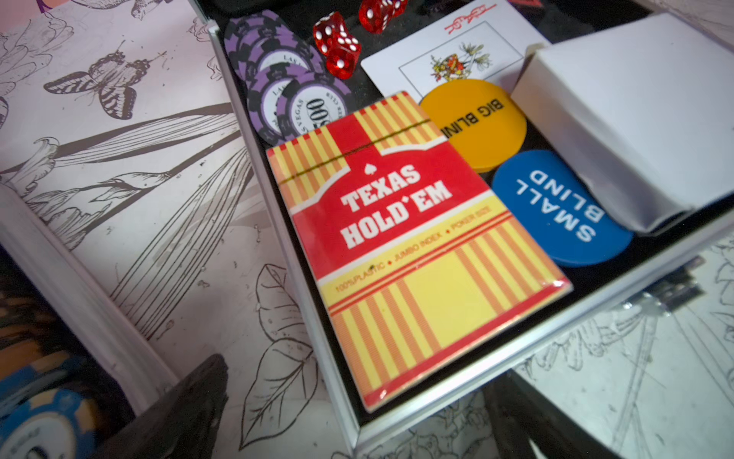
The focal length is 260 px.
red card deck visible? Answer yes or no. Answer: Yes
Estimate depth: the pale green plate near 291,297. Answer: Not in view
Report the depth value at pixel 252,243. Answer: About 127 mm
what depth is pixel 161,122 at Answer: About 169 mm
